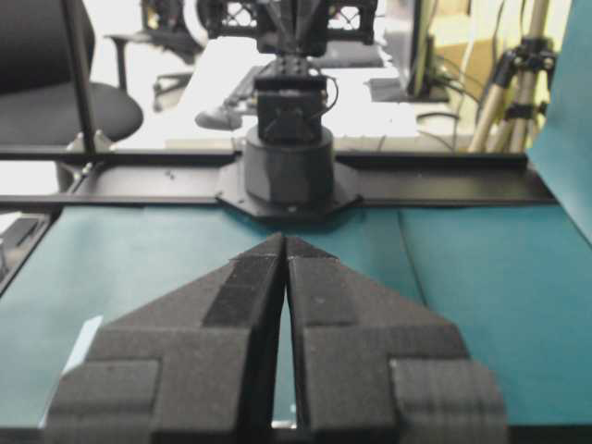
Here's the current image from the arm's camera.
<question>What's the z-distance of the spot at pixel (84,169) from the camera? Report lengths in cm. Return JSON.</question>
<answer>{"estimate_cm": 87.3}</answer>
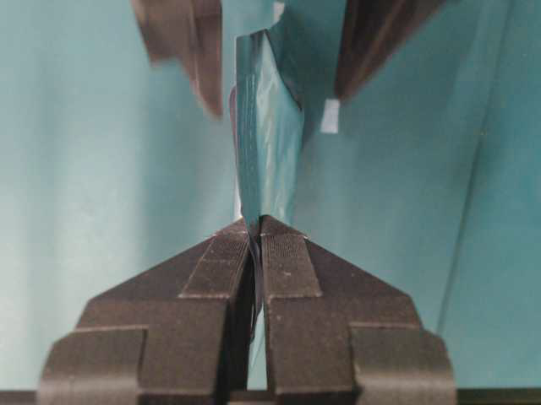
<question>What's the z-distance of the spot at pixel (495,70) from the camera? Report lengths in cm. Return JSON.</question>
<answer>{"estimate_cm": 29.9}</answer>
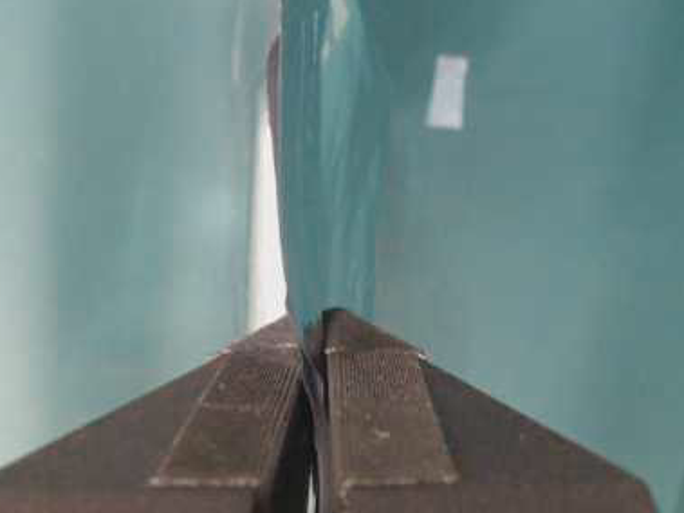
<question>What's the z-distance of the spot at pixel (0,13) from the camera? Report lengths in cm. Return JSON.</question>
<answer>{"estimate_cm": 29.0}</answer>
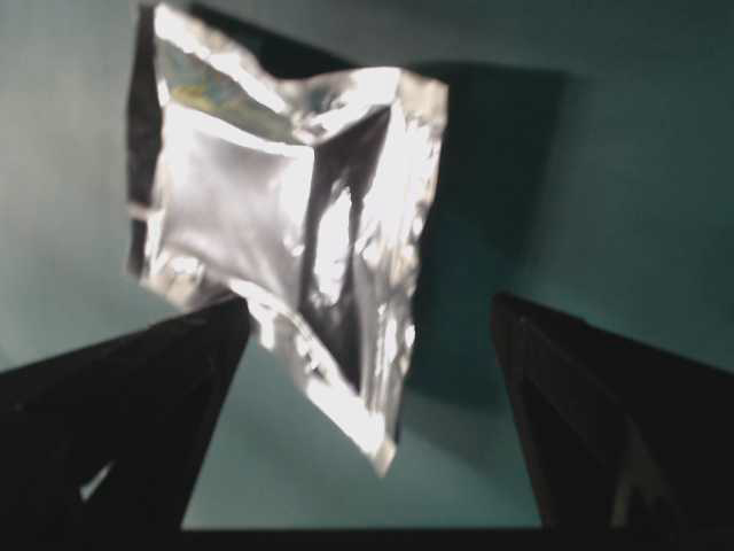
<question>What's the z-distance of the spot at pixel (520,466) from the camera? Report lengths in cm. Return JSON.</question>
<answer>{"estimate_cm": 21.5}</answer>
